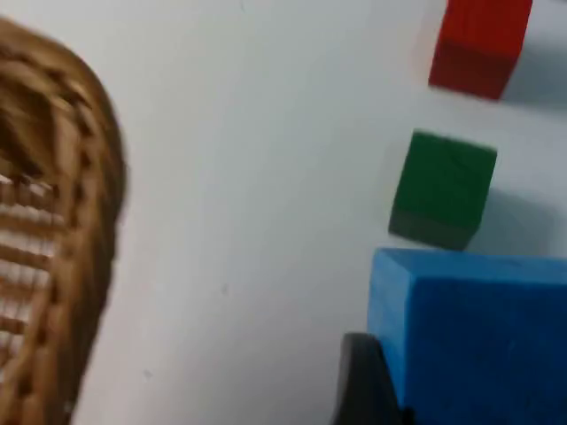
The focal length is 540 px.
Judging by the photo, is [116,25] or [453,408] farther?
[116,25]

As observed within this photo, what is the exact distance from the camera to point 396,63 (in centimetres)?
39.7

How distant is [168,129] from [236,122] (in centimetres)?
5.1

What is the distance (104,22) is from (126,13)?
0.019 metres

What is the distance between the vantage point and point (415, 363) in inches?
3.48

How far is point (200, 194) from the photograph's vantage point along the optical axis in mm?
384

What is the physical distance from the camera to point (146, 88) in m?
0.415

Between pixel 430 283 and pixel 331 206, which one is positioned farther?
pixel 331 206

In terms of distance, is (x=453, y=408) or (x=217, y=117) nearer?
(x=453, y=408)

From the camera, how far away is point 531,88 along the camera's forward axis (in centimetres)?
38.0

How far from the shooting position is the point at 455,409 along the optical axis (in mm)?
88

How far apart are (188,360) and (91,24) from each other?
28.1 cm

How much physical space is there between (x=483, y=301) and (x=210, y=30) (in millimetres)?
386

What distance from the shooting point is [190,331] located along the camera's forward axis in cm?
35.6

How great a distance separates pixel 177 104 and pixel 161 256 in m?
0.119

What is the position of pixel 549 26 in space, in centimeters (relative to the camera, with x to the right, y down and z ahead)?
(19.2, -14.6, 39.2)

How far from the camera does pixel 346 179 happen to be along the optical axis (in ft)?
1.231

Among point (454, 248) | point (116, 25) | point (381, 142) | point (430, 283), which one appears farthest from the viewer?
point (116, 25)

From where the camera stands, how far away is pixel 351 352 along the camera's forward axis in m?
0.105

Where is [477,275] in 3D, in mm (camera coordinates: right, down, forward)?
(32, 8, 89)

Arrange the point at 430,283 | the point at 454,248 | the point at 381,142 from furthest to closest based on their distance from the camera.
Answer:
the point at 381,142
the point at 454,248
the point at 430,283

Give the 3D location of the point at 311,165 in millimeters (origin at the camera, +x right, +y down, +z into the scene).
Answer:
(20, -45, 381)

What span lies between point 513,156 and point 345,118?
117mm
